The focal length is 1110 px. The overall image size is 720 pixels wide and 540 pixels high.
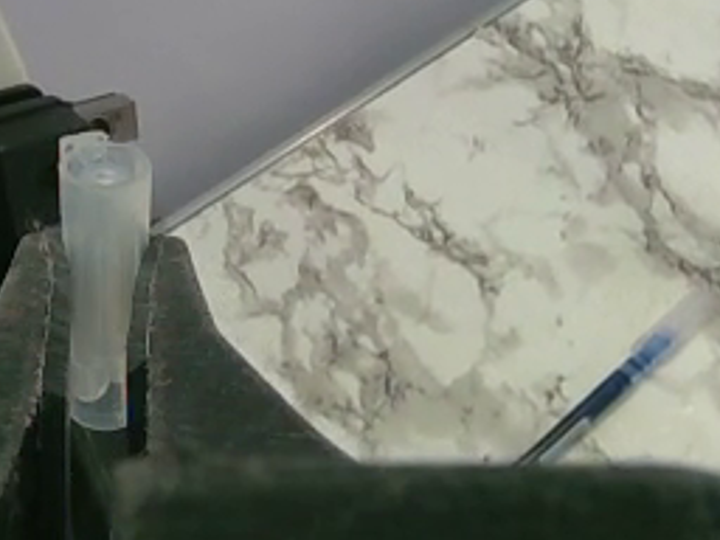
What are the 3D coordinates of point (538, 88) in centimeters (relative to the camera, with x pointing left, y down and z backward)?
(-10.6, -11.0, -68.4)

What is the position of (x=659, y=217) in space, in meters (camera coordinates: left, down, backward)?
(-0.150, -0.029, -0.599)

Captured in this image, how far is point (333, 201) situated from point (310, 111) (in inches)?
4.58

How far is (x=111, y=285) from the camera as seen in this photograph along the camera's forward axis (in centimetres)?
13.3

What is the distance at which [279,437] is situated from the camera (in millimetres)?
83

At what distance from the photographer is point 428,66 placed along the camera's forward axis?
0.733 metres

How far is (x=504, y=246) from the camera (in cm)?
61.8

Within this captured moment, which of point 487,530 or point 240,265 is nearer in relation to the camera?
point 487,530

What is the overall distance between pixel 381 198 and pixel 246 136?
0.137 meters

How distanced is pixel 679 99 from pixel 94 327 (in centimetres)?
56.1

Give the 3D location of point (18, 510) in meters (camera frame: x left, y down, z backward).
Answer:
(0.024, 0.017, -0.076)

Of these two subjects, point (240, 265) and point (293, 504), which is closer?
point (293, 504)

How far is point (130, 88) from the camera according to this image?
69.7cm

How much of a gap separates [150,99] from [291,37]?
0.104 m

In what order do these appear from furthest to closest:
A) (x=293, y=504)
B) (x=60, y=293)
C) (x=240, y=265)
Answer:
(x=240, y=265), (x=60, y=293), (x=293, y=504)

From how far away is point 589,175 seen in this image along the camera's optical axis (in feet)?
2.068

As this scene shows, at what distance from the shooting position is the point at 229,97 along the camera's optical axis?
29.04 inches

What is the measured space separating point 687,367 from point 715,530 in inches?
20.73

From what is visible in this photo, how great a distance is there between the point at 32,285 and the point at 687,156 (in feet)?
1.782

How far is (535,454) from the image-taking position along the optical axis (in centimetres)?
53.7

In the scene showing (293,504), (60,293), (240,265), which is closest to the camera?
(293,504)

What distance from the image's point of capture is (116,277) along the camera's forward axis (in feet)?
0.439

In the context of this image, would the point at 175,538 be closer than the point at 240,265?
Yes
